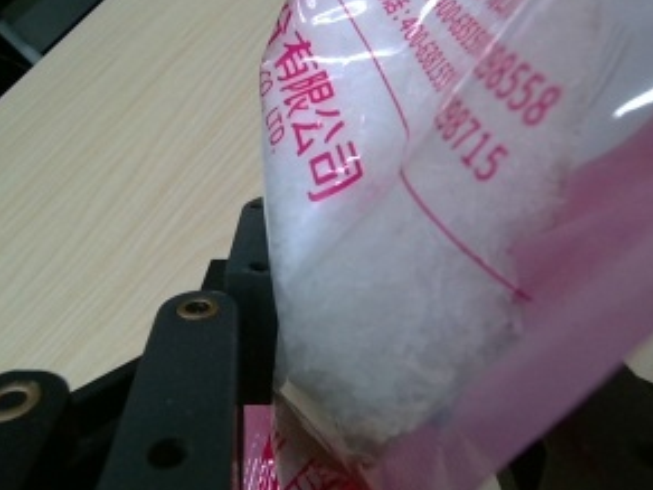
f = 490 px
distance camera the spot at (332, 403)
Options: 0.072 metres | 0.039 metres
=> 0.072 metres
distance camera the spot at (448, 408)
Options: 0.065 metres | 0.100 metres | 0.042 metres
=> 0.065 metres
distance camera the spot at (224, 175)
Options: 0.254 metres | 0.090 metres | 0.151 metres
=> 0.254 metres
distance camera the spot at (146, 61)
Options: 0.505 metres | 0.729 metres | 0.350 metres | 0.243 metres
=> 0.350 metres
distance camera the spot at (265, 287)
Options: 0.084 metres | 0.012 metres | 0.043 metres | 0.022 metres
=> 0.084 metres
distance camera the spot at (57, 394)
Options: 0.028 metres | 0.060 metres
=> 0.060 metres
